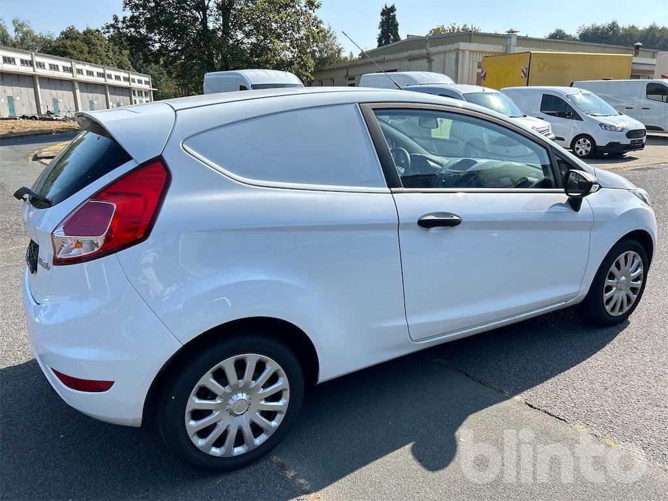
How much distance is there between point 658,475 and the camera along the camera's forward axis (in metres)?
2.31

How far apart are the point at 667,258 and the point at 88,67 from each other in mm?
59511

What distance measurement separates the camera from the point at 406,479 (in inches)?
90.9

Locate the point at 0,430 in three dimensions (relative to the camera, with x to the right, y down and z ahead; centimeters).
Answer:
(-174, 94, 265)

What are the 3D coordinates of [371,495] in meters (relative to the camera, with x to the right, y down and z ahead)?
(0.16, 1.07, 2.22)

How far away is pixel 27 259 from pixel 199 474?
1.38 metres

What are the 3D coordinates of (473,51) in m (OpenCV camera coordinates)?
(6.79, -9.69, 24.72)

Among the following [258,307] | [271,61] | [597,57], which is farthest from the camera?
[271,61]

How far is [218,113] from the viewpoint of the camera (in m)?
2.33

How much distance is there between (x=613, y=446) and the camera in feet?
8.25

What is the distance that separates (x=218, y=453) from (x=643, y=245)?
3425 mm

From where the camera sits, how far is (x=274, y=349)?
232 cm

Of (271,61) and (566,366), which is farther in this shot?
(271,61)

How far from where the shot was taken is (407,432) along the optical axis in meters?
2.63

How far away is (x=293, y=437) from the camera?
8.63ft

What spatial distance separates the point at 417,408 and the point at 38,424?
204 cm

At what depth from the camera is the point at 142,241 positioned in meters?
2.02

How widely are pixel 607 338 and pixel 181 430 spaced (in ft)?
9.89

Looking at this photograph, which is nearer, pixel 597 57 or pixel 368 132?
pixel 368 132

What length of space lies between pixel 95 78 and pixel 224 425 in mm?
61123

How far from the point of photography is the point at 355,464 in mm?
2414

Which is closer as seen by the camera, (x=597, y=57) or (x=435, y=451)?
(x=435, y=451)

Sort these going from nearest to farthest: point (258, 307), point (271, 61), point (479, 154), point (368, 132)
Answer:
point (258, 307), point (368, 132), point (479, 154), point (271, 61)
